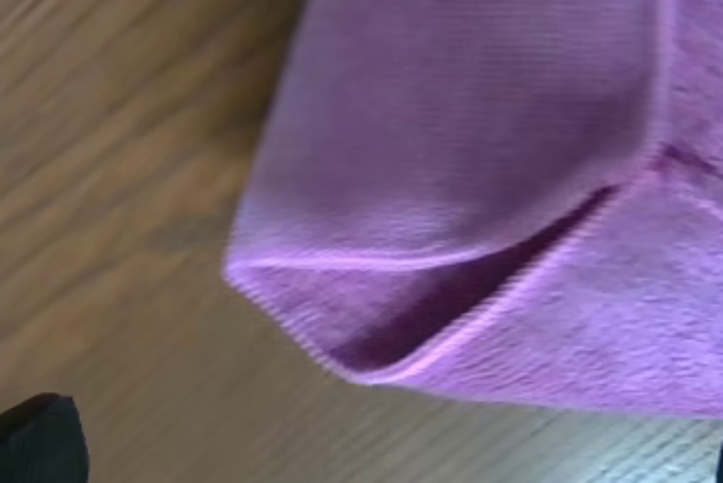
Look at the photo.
The straight-line distance between the gripper tips and the cloth near (677,166) is 11 cm.
